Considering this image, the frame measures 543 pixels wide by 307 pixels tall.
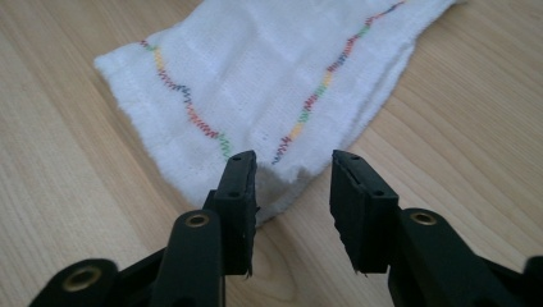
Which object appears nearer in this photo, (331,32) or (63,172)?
(63,172)

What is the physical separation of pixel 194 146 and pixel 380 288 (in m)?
0.109

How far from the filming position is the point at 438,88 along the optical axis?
0.185 metres

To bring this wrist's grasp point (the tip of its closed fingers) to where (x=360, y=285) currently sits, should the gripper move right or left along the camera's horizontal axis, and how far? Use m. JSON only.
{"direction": "right", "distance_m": 0.032}

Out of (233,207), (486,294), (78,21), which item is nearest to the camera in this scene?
(486,294)

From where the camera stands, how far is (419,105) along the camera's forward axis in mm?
176

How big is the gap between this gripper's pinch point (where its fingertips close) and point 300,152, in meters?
0.023

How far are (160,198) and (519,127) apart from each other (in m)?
0.221

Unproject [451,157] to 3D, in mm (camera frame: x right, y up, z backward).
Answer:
(105, -3, -162)

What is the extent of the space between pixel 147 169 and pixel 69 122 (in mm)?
50

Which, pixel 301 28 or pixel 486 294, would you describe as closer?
pixel 486 294

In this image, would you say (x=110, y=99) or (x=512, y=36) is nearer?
(x=110, y=99)

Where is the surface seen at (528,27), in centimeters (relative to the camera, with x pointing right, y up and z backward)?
(21.0, 10.3, -22.7)

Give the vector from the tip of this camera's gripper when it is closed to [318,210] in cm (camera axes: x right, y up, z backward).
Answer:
(1.5, -2.2, -2.6)

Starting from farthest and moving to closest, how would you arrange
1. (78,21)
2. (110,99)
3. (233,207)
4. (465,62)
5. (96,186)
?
(465,62) > (78,21) > (110,99) > (96,186) > (233,207)

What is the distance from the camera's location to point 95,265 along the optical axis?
5.5 cm

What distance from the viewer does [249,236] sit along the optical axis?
0.075 metres

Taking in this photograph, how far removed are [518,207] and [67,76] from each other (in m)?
0.262

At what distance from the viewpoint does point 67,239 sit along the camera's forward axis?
120mm

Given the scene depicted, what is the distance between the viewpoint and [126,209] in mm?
128

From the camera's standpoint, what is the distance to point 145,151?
0.141m

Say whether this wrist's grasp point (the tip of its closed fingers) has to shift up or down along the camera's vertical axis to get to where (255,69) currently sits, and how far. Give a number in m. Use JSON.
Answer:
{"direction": "up", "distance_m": 0.055}

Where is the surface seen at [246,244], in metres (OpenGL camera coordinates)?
(-0.006, -0.024, -0.072)

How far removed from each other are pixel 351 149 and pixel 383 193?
0.290 ft

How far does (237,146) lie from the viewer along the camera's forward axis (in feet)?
0.424

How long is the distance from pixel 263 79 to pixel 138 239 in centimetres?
10.4

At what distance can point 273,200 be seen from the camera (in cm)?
12.4
